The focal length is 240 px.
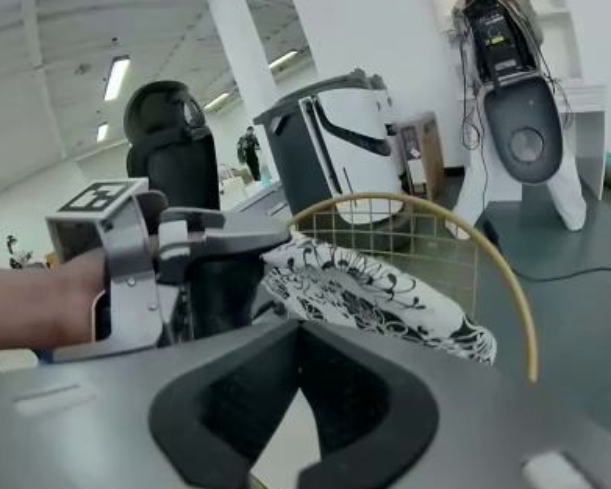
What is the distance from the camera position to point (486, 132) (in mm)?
876

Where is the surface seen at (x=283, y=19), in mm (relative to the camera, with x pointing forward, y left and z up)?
(2550, 315, 3299)

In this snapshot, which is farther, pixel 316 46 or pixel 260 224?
pixel 316 46

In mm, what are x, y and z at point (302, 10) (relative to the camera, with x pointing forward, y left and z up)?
(1726, 20, 2388)

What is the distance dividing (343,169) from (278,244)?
1.11 meters

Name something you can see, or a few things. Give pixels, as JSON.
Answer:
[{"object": "cushion", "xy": [375, 291]}]

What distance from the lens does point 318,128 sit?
1.13 m

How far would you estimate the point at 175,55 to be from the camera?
98.83 inches

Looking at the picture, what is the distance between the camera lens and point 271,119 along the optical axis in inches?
46.98

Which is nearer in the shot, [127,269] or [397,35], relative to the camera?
[127,269]

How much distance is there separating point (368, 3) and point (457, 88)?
1085 millimetres

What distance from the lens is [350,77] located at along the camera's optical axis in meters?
1.03

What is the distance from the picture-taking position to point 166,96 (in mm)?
523

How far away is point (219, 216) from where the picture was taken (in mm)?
175

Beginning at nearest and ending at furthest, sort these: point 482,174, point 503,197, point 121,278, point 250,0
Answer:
point 121,278
point 482,174
point 503,197
point 250,0

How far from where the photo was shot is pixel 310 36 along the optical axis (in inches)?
73.73

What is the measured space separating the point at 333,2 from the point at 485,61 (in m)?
1.78

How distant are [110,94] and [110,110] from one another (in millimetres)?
1699
